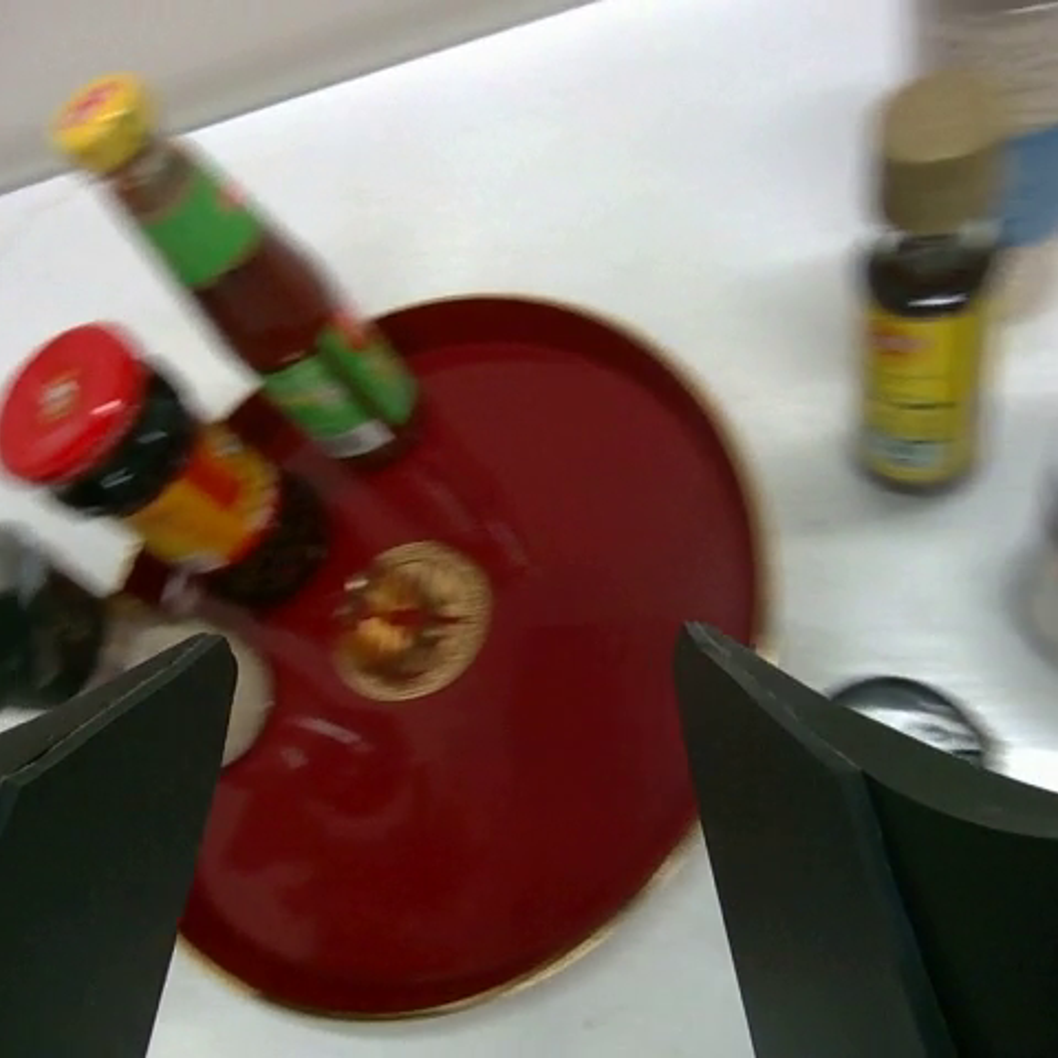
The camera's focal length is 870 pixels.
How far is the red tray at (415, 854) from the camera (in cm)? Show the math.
Real size ~ 28.6 cm
Opposite edges: (448, 1009), (522, 301)
Size in the image = sqrt((522 - 448)**2 + (1009 - 301)**2) = 712 px
Depth = focal length * real size / size in the image = 870 * 28.6 / 712 = 34.9 cm
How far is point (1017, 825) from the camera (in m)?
0.063
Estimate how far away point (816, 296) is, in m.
0.361
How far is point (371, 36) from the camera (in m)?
0.573
